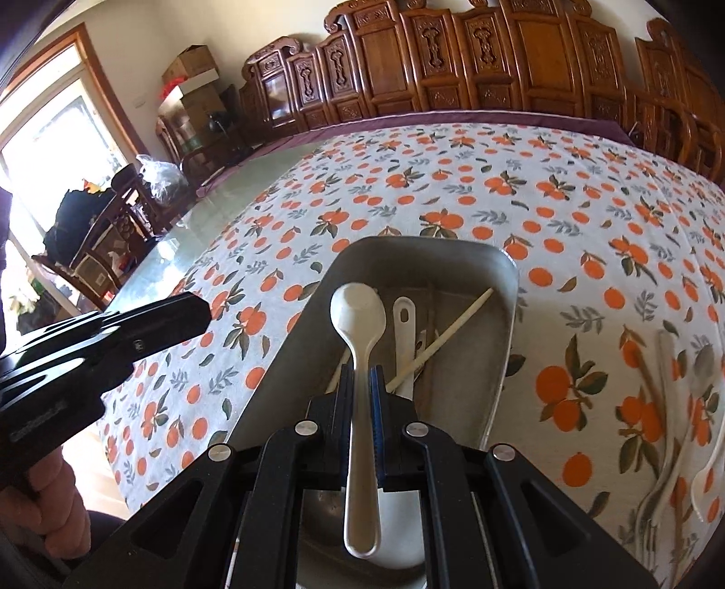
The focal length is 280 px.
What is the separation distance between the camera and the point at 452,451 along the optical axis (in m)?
0.07

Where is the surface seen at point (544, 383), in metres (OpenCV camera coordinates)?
(0.116, 0.048, 0.143)

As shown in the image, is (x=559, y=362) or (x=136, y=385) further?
(x=136, y=385)

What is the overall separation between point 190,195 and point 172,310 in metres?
1.75

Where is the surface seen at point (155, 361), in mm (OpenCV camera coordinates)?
(-265, 72, 283)

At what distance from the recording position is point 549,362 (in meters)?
0.15

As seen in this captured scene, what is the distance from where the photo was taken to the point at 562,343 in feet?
0.50

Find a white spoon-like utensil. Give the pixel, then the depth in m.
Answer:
(403,335), 0.184 m

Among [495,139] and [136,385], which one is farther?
[495,139]

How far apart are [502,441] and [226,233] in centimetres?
48.4

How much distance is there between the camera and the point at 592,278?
0.17 m

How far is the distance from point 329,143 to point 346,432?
2.197 ft

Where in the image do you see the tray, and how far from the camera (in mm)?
(494, 363), 163 mm

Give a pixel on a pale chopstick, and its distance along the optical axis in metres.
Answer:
(456,325), 0.179 metres

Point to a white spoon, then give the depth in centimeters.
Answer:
(358, 317), 13.6 centimeters

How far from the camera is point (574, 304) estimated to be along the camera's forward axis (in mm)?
165

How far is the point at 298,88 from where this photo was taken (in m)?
1.16

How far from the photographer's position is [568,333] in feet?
0.51

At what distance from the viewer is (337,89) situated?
1078 mm

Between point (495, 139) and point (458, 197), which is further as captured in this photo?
point (495, 139)

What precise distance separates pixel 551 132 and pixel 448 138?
8.24 inches
